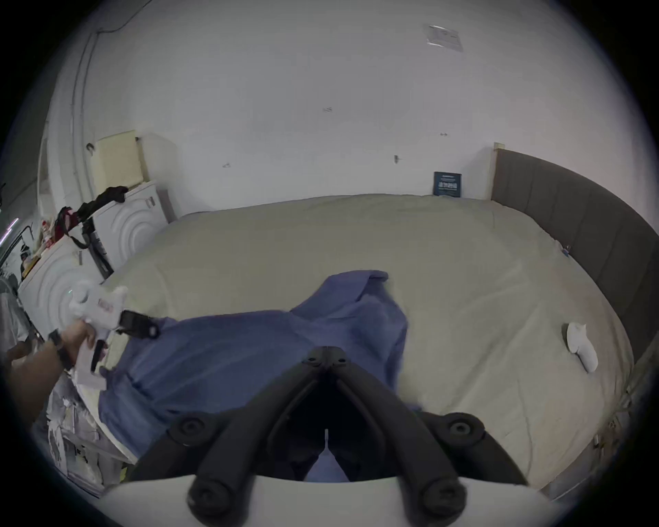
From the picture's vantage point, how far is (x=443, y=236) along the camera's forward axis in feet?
1.718

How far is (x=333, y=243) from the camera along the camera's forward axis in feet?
1.817

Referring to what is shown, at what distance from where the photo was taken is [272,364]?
24.5 cm

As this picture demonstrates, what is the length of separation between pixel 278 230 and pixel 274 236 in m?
0.057

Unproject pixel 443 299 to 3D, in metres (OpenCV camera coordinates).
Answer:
(0.223, 0.069, 0.337)

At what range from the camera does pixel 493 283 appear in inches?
13.37

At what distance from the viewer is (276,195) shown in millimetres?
1093

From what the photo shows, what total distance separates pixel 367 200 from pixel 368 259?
19.48 inches

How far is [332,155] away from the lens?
0.939 m

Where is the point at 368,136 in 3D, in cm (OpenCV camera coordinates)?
(19.9, -66.2, 86.1)

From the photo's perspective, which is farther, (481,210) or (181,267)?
(481,210)

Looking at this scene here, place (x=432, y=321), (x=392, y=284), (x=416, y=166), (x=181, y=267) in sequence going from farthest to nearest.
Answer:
1. (x=416, y=166)
2. (x=181, y=267)
3. (x=392, y=284)
4. (x=432, y=321)

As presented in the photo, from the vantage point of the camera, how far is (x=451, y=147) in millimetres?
813

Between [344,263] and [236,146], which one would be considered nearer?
[344,263]

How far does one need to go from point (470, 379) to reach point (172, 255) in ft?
3.111

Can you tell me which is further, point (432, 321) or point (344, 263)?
point (344, 263)

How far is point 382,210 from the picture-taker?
743 mm

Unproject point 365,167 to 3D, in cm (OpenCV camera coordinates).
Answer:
(19.2, -51.7, 95.9)

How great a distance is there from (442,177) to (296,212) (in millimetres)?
837

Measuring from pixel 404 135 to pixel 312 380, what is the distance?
3.676 ft

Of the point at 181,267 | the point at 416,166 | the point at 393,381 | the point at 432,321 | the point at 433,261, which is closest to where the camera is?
the point at 393,381

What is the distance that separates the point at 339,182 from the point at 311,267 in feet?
2.372

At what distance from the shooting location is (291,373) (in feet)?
0.264
